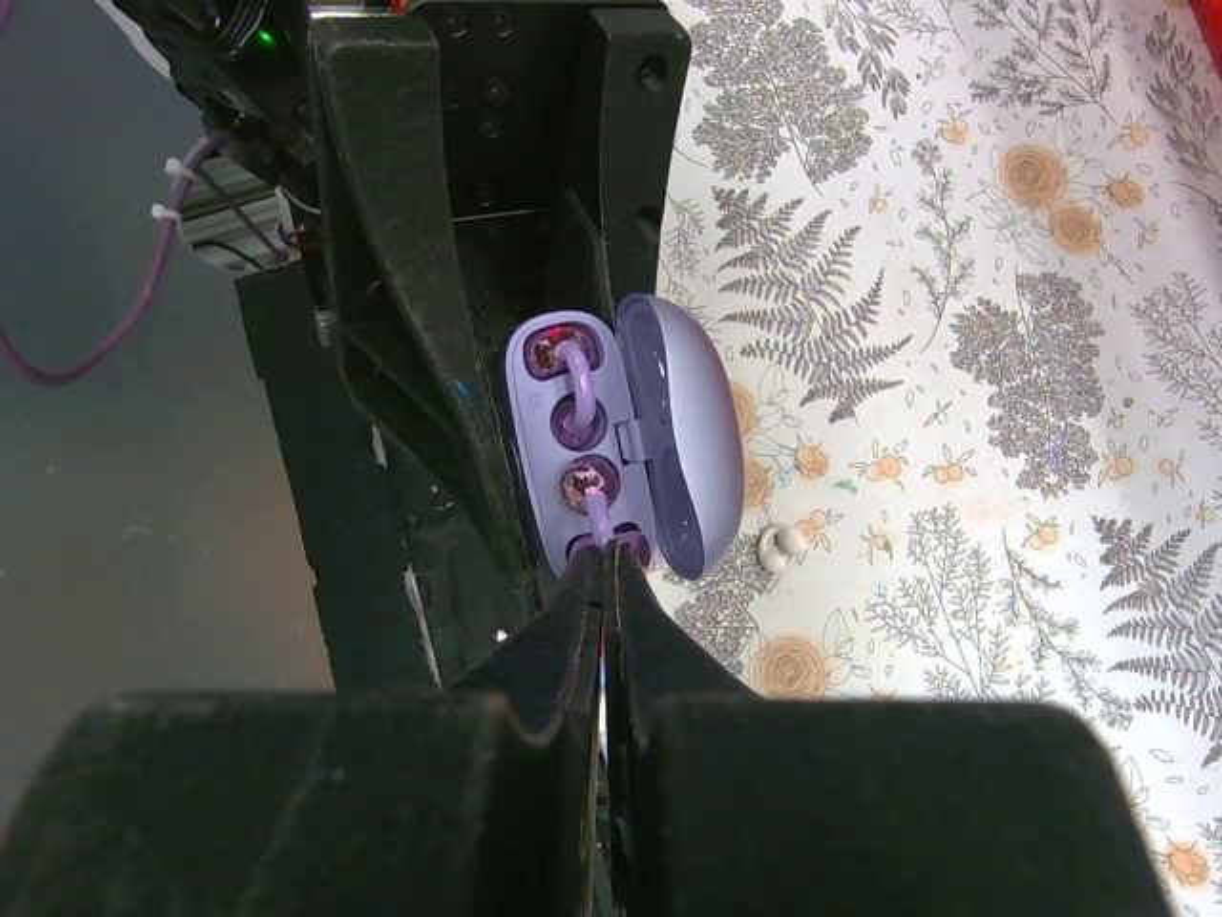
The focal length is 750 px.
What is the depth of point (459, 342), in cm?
16.3
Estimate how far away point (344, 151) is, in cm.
14.1
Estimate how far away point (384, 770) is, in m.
0.032
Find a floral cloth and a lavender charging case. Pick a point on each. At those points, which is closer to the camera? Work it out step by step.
Floral cloth: pixel (944, 228), depth: about 44.0 cm
Lavender charging case: pixel (663, 428), depth: about 15.5 cm
Comparison: 15.5 < 44.0
Closer: lavender charging case
